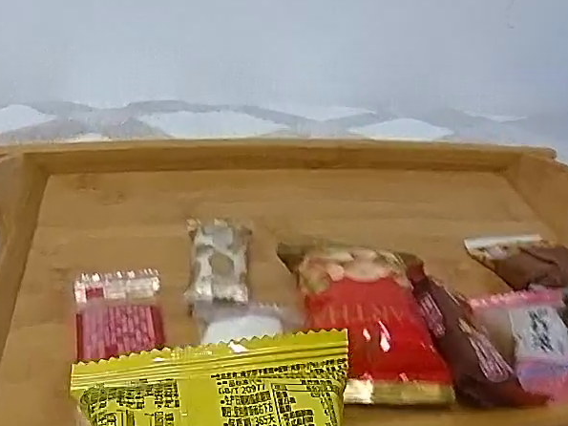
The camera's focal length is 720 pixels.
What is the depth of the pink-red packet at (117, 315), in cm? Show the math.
Physical span ≈ 3.7 cm
Edges: (76, 318), (161, 312)
Span in pixels = sqrt((161 - 76)^2 + (318 - 312)^2) = 85 px
Depth = focal length * physical span / span in pixels = 720 * 3.7 / 85 = 31.3 cm
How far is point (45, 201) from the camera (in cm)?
39.9
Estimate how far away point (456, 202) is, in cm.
41.8
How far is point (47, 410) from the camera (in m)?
0.266
